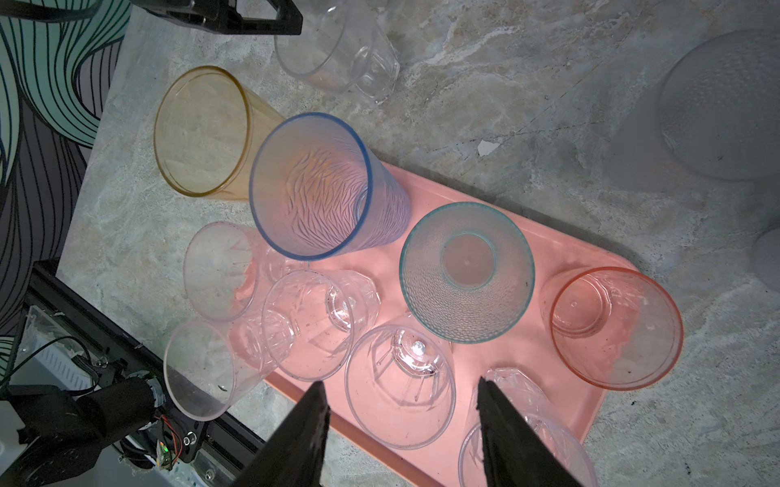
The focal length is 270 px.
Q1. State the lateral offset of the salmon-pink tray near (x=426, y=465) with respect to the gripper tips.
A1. Right: 2.9 cm.

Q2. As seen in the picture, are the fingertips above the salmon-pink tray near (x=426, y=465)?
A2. Yes.

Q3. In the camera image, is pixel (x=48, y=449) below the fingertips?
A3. Yes.

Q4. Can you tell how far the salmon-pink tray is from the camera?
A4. Roughly 28.4 cm.

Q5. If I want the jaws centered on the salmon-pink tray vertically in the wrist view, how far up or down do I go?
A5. Down: 23.4 cm.

